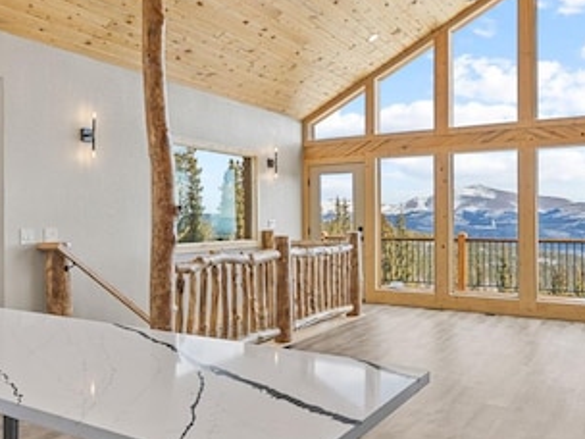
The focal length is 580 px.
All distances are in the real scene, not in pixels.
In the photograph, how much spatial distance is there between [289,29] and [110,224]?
282cm

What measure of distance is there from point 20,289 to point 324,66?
4.70 m

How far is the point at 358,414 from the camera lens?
4.62ft

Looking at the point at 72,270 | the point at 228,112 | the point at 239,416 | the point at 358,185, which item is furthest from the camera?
the point at 358,185

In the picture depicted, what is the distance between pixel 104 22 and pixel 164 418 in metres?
4.39

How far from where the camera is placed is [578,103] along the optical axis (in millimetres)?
7375

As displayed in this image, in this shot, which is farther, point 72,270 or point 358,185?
point 358,185

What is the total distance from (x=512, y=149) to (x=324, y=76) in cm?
263

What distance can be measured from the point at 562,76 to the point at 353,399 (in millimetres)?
7124

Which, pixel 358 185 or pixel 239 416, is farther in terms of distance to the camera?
pixel 358 185

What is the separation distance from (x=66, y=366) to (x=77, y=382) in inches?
7.5

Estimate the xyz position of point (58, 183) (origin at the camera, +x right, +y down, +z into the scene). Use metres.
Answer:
(-2.07, -0.31, 4.98)

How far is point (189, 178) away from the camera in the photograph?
6.83 metres

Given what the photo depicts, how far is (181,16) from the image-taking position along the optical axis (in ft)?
17.1

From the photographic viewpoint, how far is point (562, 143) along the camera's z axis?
741 centimetres

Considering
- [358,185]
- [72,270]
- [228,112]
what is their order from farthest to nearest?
[358,185] → [228,112] → [72,270]

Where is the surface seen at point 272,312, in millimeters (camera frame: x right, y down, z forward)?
(-217, 939, 5779)

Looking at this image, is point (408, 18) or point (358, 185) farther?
point (358, 185)

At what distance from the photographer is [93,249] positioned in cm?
526

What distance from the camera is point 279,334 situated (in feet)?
19.0

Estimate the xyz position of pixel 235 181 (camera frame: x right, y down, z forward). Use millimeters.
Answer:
(-772, -494, 7636)

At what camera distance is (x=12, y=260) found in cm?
454

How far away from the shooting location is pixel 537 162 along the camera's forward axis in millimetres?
7605
